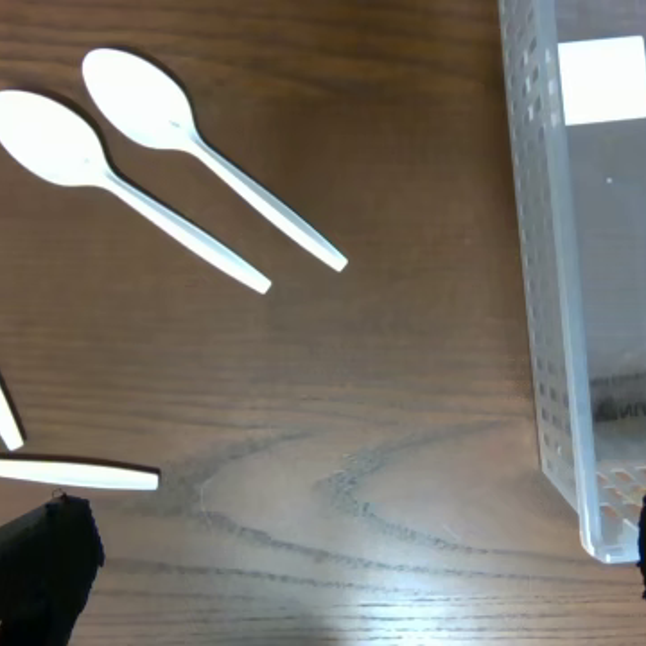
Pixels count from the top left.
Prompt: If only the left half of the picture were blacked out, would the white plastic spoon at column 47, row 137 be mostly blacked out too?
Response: yes

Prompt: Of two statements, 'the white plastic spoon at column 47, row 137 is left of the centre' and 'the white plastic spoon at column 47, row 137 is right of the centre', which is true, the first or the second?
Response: the first

